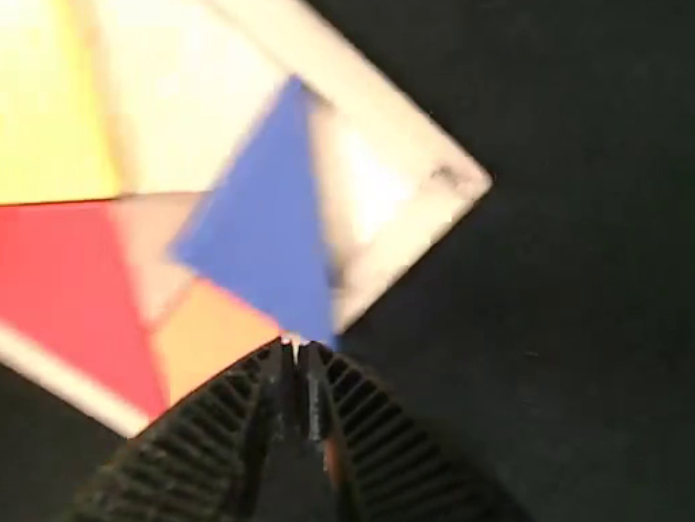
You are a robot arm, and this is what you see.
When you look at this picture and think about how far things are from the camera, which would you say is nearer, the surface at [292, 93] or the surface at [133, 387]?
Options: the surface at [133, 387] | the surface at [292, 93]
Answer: the surface at [292, 93]
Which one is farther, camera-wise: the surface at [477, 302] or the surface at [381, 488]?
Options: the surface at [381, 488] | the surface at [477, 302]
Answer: the surface at [477, 302]
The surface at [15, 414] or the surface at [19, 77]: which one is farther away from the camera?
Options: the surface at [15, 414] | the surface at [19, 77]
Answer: the surface at [15, 414]
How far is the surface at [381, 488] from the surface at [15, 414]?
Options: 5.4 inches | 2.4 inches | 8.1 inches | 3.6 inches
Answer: 5.4 inches
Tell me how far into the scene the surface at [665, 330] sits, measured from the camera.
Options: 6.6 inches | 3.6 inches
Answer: 6.6 inches
